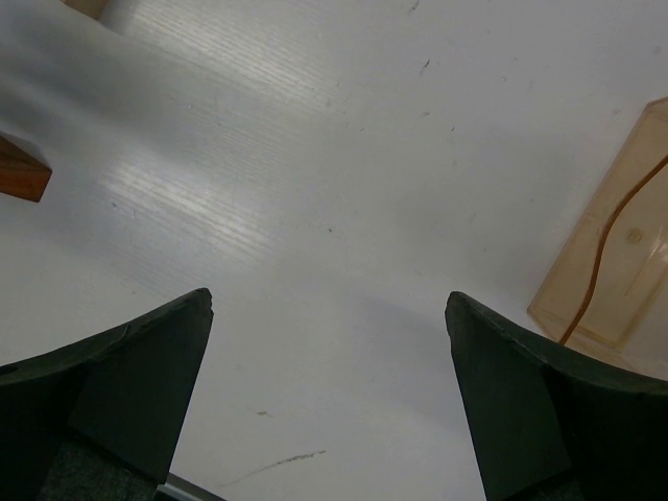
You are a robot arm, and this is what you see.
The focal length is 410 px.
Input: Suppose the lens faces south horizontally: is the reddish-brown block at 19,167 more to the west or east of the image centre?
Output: east
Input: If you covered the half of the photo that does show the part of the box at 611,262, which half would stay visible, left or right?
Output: left
